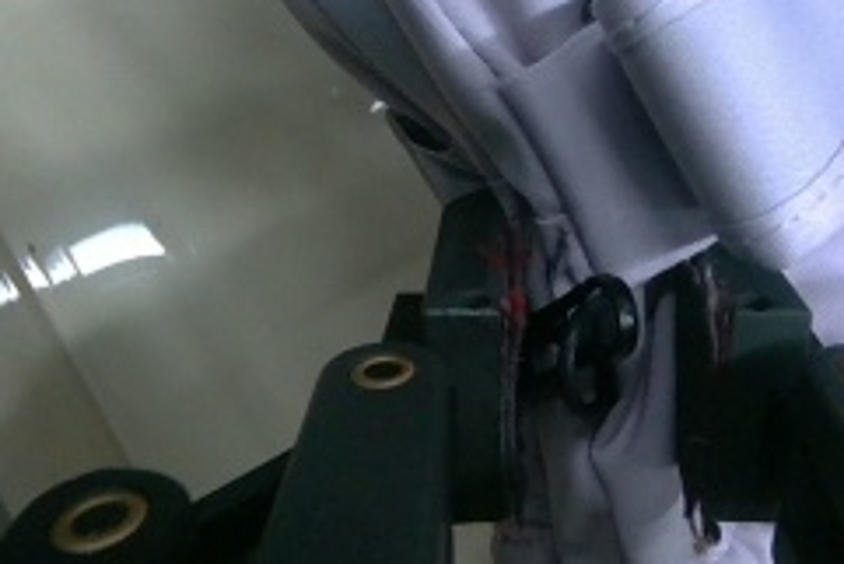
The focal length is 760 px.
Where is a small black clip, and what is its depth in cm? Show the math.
Position in the image: (583, 334)
Edges: (564, 401), (596, 279)
Size in the image = √((596 − 564)² + (401 − 279)²) = 126 px
Actual size ≈ 1.5 cm
Distance = focal length × actual size / size in the image = 760 × 1.5 / 126 = 9.0 cm
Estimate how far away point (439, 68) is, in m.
0.082
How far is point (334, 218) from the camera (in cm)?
20.1
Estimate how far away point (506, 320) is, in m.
0.079
